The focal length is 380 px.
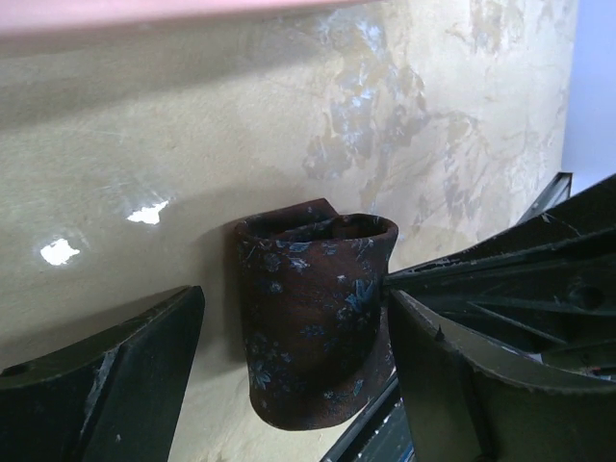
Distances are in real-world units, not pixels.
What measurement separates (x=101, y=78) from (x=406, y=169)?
7.62 inches

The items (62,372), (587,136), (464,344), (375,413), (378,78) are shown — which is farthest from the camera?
(587,136)

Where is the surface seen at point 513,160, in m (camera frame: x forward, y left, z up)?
(0.434, -0.232, 0.086)

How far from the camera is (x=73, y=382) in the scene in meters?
0.067

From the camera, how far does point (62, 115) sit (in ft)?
0.357

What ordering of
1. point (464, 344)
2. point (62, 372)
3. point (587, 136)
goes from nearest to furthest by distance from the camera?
point (62, 372) < point (464, 344) < point (587, 136)

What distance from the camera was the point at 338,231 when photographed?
0.174 meters

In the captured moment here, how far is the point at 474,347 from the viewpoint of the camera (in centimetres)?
8.7

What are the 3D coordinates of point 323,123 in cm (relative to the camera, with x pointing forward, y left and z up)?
(19.1, -0.5, 5.6)

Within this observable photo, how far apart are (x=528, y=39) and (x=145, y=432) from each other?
49.1 cm

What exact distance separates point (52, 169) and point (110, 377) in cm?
6.7

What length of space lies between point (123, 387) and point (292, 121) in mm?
130

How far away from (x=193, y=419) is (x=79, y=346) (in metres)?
0.094

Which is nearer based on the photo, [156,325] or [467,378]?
[467,378]

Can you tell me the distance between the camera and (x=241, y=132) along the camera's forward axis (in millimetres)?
155

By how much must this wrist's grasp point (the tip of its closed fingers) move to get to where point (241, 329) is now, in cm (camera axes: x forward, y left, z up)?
(2.5, 2.6, -2.0)

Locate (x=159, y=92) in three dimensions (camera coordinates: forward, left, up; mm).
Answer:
(128, 53, 49)

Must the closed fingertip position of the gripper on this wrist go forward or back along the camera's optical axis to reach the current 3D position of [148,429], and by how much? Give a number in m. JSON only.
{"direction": "back", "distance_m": 0.050}

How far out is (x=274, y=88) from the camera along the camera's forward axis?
6.47 inches

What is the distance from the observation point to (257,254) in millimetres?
138

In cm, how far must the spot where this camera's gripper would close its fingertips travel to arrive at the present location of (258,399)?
4.6

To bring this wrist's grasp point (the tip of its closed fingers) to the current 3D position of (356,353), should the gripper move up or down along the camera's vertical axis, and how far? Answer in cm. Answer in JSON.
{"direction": "down", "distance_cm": 2.3}

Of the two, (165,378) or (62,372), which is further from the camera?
(165,378)

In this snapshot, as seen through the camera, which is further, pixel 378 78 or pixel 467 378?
pixel 378 78

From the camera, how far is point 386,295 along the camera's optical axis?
0.162m

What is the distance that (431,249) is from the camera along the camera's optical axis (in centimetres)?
30.9

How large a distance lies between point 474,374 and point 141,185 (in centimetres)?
11.6
